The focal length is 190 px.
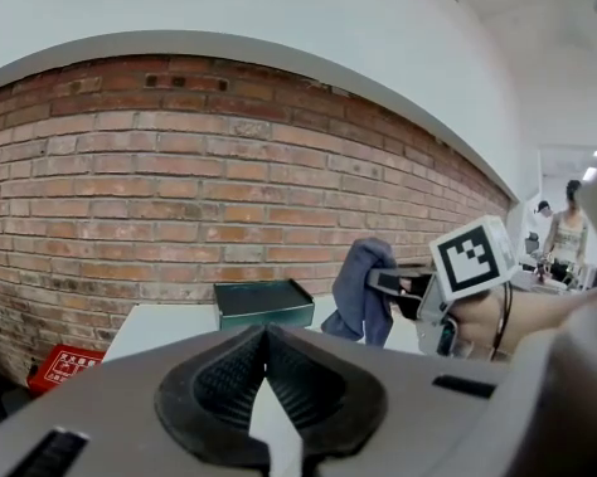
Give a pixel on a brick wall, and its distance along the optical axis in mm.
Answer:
(176,185), 410 mm

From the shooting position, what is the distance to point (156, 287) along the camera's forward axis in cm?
43.9

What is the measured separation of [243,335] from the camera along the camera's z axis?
0.299ft

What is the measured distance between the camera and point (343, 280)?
1.018 feet

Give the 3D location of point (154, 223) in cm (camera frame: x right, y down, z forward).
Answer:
(-37.1, -3.7, 40.5)

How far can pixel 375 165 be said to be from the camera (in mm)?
652

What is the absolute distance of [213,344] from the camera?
0.255ft

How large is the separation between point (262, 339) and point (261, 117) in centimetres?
53.6

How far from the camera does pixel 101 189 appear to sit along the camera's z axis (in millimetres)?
323

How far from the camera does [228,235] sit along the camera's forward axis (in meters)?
0.496

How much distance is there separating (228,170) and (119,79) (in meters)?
0.413

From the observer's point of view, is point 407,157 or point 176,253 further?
point 407,157

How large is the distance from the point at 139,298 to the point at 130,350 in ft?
0.647

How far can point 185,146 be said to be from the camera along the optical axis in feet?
1.303

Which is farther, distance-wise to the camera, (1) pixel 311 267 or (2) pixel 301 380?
(1) pixel 311 267

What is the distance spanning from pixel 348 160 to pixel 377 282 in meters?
0.461

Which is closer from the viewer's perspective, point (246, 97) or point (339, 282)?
point (339, 282)

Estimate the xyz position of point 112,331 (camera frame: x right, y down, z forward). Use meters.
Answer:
(-0.572, 0.312, 0.397)
